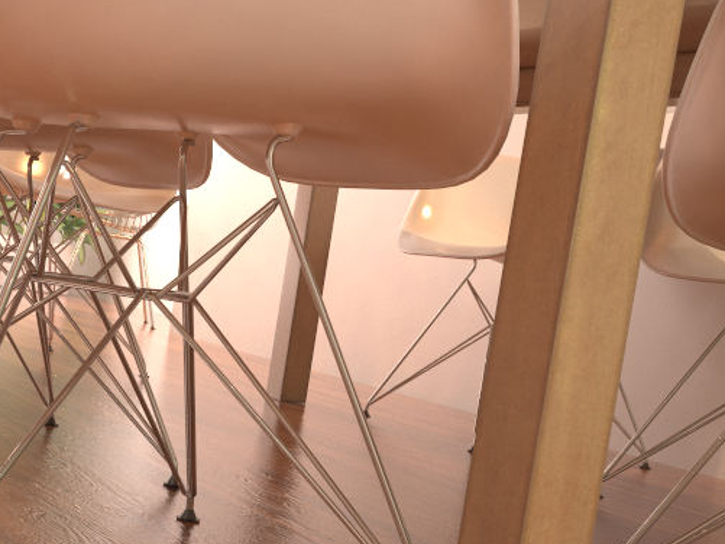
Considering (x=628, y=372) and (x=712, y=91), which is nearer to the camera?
(x=712, y=91)

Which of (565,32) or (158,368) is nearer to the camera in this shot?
(565,32)

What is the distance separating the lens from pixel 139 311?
23.5ft

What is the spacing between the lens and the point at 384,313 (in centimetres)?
421

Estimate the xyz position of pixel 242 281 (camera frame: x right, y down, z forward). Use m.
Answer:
(-0.48, 0.04, 5.04)

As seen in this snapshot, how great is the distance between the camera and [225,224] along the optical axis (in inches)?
206

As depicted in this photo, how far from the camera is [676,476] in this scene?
9.44 ft

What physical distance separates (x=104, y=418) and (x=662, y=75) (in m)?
1.52

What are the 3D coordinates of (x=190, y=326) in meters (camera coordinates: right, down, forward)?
(-0.17, 0.05, 1.25)

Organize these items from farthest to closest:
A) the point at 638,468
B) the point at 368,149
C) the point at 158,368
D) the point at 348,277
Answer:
the point at 348,277, the point at 158,368, the point at 638,468, the point at 368,149

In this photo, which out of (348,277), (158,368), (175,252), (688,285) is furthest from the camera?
(175,252)

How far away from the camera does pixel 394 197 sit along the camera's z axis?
4.25 metres

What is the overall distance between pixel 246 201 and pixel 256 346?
24.0 inches

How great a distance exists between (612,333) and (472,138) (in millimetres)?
209

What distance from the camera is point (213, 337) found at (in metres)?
5.19

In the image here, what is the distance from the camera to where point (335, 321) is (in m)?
4.44

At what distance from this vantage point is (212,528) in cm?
147

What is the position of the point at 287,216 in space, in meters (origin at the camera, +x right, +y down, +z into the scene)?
(-0.07, -0.05, 1.13)

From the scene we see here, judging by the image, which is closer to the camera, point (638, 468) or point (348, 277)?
point (638, 468)

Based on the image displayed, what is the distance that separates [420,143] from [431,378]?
2.84 meters

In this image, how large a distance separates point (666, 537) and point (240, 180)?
11.3 feet

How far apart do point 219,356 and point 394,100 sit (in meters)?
3.45

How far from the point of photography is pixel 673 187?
1308 millimetres
